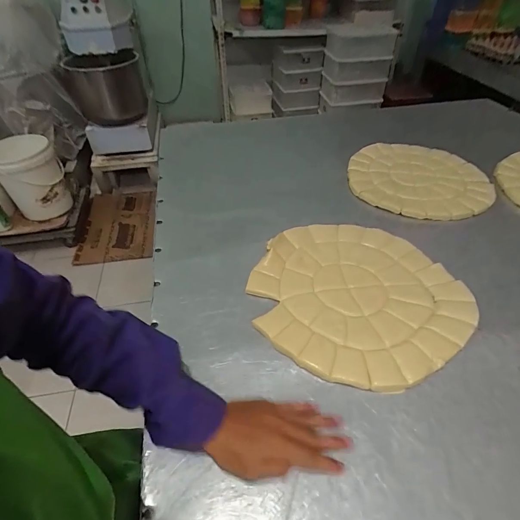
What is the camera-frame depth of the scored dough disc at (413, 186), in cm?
73.1
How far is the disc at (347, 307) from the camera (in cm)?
50.7
